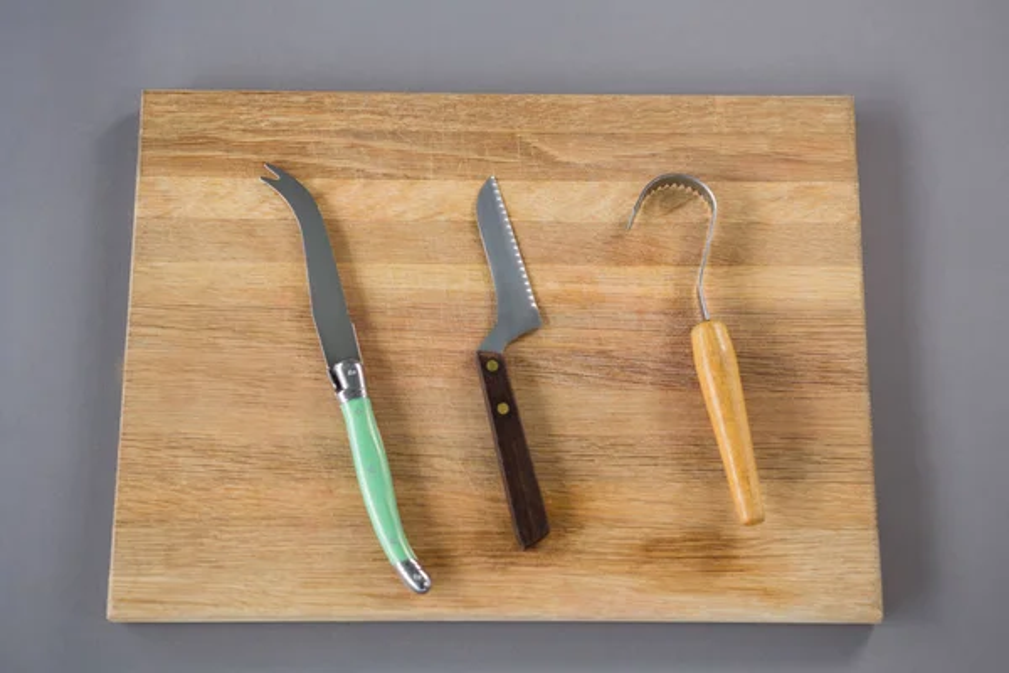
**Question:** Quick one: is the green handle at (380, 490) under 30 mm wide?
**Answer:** yes

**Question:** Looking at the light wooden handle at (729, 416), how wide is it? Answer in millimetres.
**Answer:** The light wooden handle at (729, 416): about 18 mm.

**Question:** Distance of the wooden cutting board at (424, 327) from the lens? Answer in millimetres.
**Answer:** 819 mm or so.

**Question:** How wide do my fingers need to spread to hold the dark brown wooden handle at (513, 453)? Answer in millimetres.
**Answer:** Maybe 16 mm.

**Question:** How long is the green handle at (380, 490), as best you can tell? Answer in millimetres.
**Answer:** Estimated 103 mm.

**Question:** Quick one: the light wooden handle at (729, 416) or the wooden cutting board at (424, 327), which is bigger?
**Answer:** The wooden cutting board, at its longest.

